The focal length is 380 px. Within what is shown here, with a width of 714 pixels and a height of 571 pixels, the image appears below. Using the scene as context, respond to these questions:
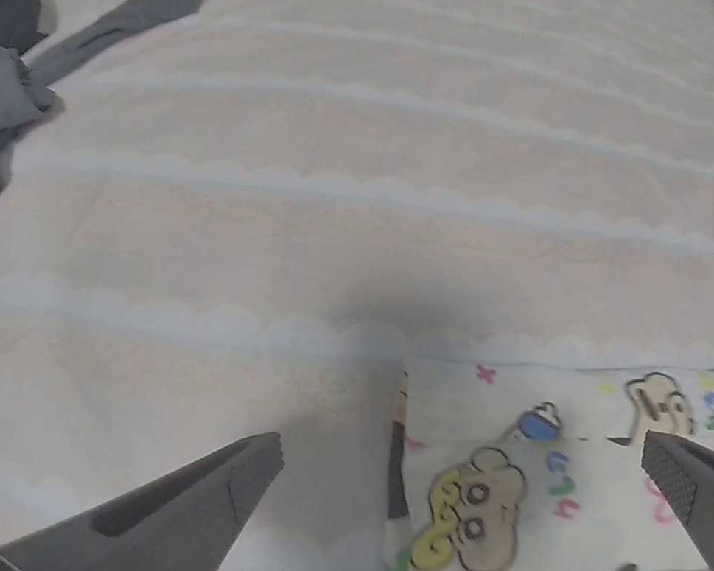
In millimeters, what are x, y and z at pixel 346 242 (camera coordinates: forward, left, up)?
(173, 5, 19)

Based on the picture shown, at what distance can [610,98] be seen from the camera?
0.802 ft

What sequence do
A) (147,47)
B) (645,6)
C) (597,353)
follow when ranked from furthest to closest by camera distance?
(645,6) > (147,47) > (597,353)

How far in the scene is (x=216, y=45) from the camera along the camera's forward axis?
0.244 metres

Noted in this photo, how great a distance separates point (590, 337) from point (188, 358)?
0.171m

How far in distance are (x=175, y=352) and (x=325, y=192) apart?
0.097m

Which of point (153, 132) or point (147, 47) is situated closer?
point (153, 132)

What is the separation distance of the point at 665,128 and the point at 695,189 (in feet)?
0.236

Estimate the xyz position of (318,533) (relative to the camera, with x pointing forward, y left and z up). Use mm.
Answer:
(121, 17, -84)

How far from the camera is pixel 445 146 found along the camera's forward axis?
204 mm

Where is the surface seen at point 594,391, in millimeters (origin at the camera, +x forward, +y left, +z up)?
(136, -96, -46)

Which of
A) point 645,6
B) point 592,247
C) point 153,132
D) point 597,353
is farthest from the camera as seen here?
point 645,6

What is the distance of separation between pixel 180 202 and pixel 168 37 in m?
0.169

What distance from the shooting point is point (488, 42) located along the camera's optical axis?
0.872 ft

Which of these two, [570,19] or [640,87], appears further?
[570,19]

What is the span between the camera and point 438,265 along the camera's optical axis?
0.169m

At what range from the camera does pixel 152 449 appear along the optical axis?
0.434ft

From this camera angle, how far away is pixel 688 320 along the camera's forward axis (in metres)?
0.155

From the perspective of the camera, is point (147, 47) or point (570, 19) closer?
point (147, 47)

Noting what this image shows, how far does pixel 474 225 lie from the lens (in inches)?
7.06

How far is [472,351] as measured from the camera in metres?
0.151

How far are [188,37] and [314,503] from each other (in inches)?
11.93

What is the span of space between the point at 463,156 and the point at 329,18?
6.90 inches
